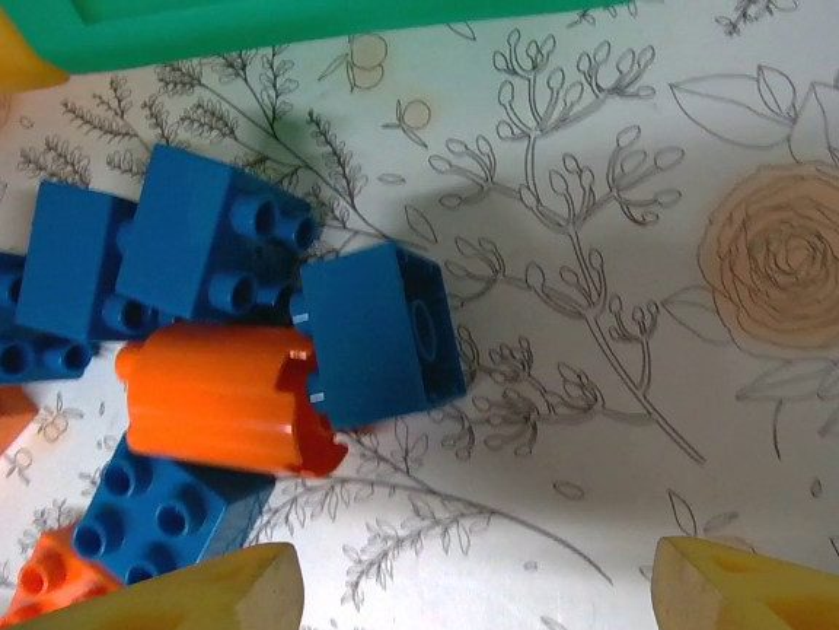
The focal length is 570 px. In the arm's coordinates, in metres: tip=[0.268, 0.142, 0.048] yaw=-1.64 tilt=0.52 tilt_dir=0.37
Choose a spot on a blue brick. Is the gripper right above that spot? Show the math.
Blue brick: pixel (372, 352)
Spot straight below the gripper: (514, 511)
Error right in the image ≈ -0.020 m
Error up in the image ≈ 0.036 m
Image right, in the arm's axes = (cos(yaw), sin(yaw)) = (cos(-1.64), sin(-1.64)) = (-0.069, -0.998)
Image up, in the arm's axes = (-sin(yaw), cos(yaw)) = (0.998, -0.069)
Move = error right × image right + error up × image up = -0.020 × (-0.069, -0.998) + 0.036 × (0.998, -0.069) = (0.037, 0.017) m
Target = tip + move = (0.268, 0.142) + (0.037, 0.017) = (0.305, 0.159) m
Length of the move = √(0.037² + 0.017²) = 0.041 m
Lined up (within 0.02 m)? 0.041 ≥ 0.02, so no
